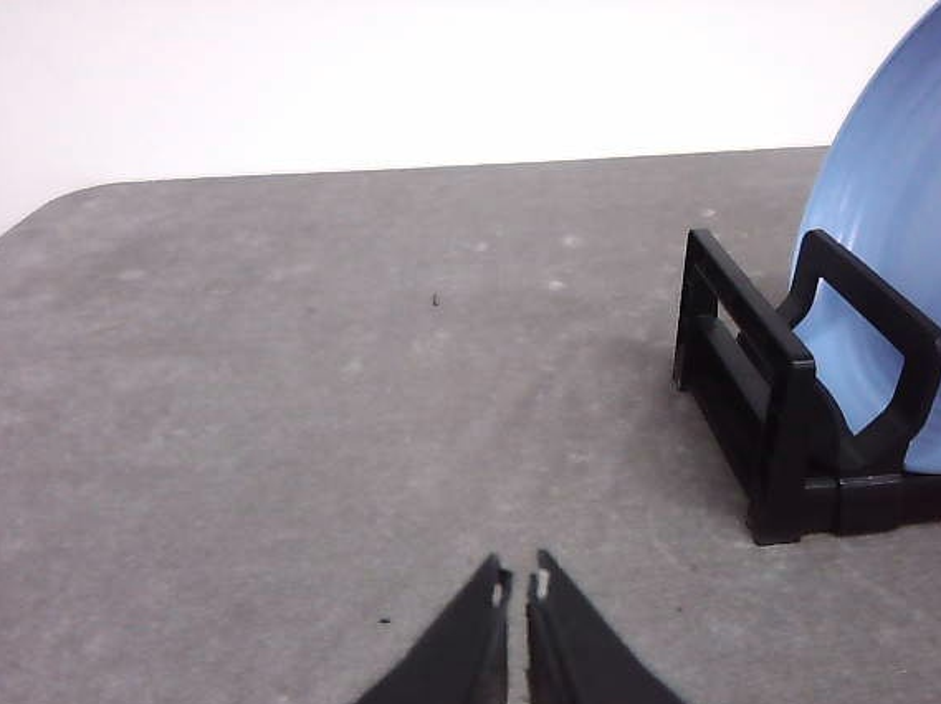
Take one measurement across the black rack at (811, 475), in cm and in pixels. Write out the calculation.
Physical span ≈ 12.3 cm
Edges: (830, 237), (861, 533)
Apparent span = sqrt((861 - 830)^2 + (533 - 237)^2) = 298 px
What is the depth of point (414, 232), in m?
0.56
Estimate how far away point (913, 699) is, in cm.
22.5
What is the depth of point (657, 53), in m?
0.65
